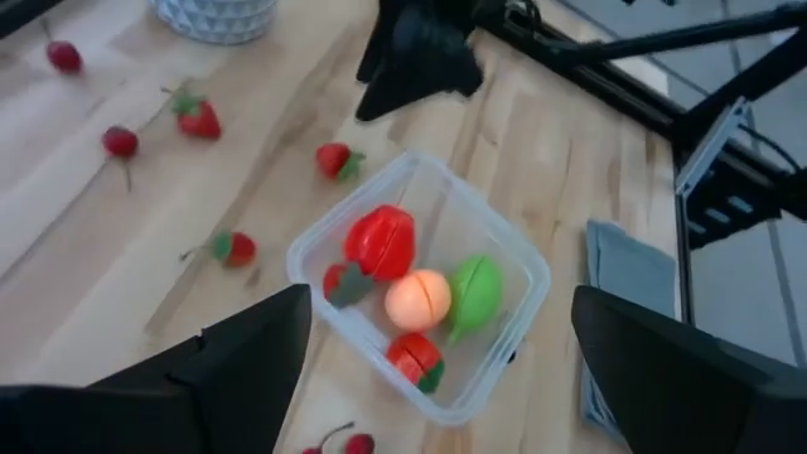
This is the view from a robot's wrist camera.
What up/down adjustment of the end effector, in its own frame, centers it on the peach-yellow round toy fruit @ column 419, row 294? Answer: down: 9.6 cm
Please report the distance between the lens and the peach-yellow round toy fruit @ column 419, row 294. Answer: 31.0 cm
